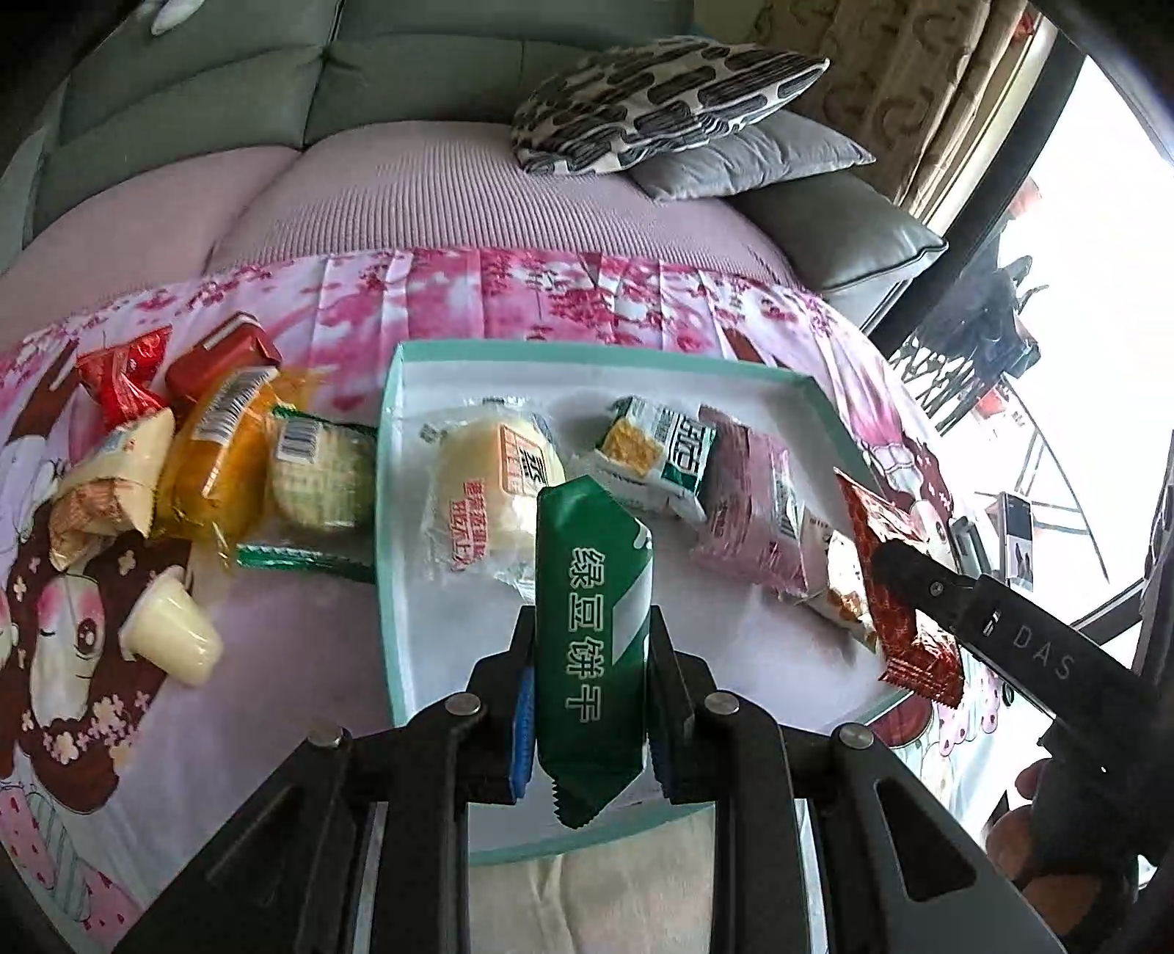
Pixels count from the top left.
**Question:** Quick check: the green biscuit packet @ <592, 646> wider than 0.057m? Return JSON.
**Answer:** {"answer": false}

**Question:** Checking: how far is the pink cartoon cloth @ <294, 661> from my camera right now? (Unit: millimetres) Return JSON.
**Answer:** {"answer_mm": 144}

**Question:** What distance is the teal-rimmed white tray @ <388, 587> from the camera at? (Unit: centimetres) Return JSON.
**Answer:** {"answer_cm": 14.6}

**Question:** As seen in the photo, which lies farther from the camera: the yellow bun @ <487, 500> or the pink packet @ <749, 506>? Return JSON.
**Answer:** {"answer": "pink packet"}

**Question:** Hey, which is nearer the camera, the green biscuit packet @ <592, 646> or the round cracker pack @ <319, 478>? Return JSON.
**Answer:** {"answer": "green biscuit packet"}

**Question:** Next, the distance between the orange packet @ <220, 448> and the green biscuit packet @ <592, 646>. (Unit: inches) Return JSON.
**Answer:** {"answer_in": 6.5}

